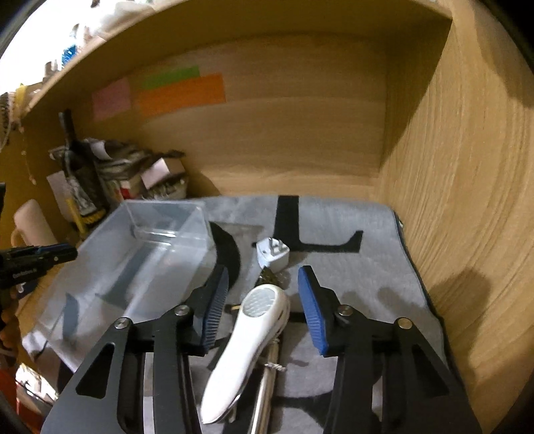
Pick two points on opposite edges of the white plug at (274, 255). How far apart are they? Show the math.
Physical span: about 4.2 cm
Opposite edges: (256, 254), (289, 256)
Span in pixels = sqrt((289 - 256)^2 + (256 - 254)^2) = 33 px
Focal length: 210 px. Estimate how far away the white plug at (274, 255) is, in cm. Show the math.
Depth = focal length * physical span / span in pixels = 210 * 4.2 / 33 = 26.7 cm
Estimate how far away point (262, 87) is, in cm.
33.2
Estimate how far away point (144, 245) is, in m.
0.317
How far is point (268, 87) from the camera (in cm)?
33.2
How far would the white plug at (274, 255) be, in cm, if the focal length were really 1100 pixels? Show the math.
Depth = focal length * physical span / span in pixels = 1100 * 4.2 / 33 = 140.0 cm
